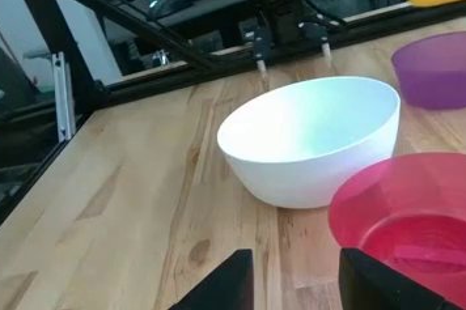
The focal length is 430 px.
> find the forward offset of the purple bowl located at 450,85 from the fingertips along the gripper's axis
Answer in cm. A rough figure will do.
I'd say 33 centimetres.
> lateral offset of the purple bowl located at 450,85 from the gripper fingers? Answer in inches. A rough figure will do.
Best guess: 7 inches right.
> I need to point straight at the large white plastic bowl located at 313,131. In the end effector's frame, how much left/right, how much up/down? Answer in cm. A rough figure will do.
The gripper should go 4 centimetres right and 4 centimetres down.
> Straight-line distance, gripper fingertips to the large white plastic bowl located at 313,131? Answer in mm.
334 millimetres from the fingertips.
